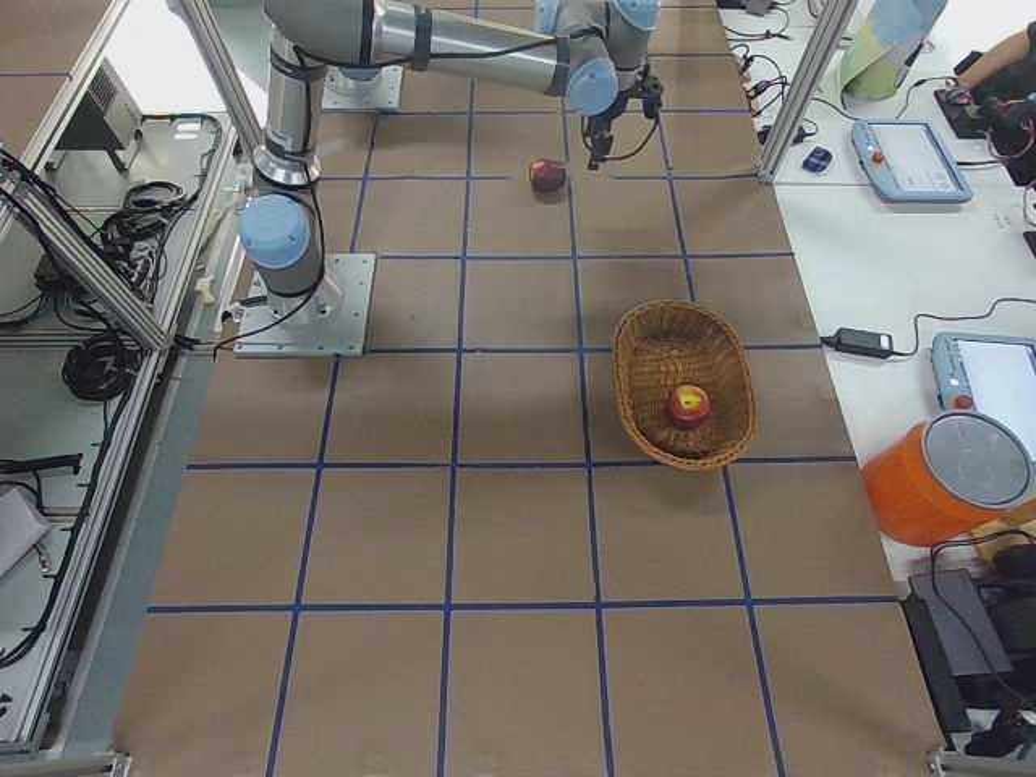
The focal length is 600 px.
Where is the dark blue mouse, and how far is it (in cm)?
(819, 159), 152.0 cm
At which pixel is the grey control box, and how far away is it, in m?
(107, 117), 2.197 m
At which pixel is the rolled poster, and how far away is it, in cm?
(887, 39), 148.5 cm
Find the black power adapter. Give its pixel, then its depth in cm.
(849, 340), 125.9 cm
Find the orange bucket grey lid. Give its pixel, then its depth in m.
(946, 478), 0.909 m
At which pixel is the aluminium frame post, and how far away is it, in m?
(826, 34), 1.106 m
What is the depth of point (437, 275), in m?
1.273
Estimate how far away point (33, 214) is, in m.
1.451
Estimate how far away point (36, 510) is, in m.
1.664
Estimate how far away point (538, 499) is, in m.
1.031
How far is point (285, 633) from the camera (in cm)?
92.6
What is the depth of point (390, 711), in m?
0.874
